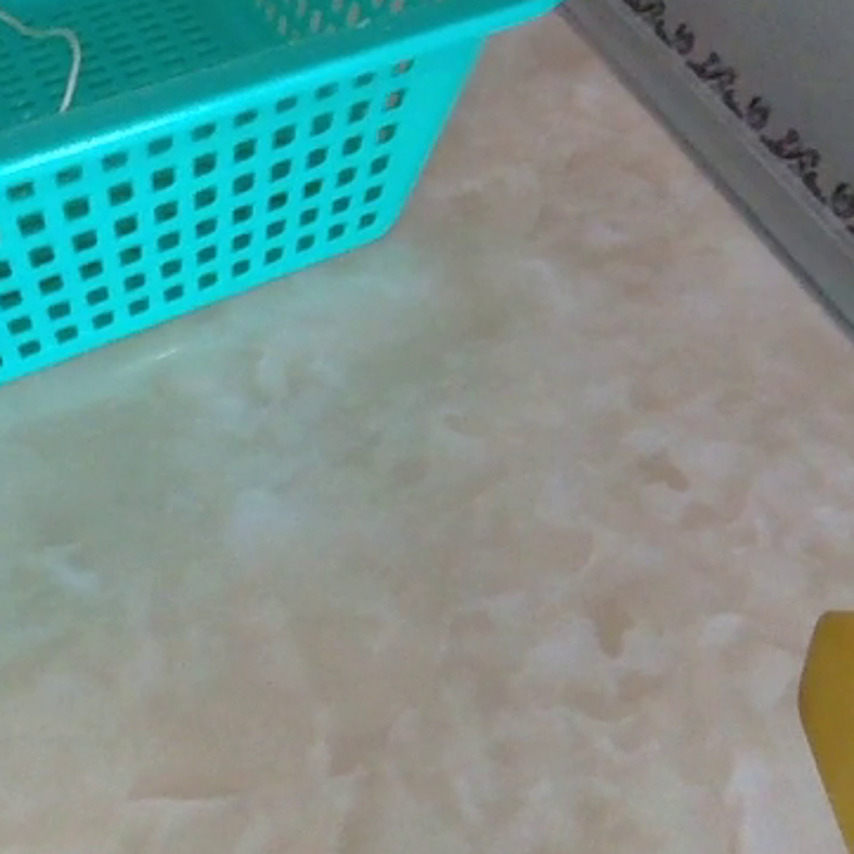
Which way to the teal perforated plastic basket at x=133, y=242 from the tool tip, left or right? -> left
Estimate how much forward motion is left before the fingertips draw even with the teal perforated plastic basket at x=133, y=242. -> Still 0.147 m.
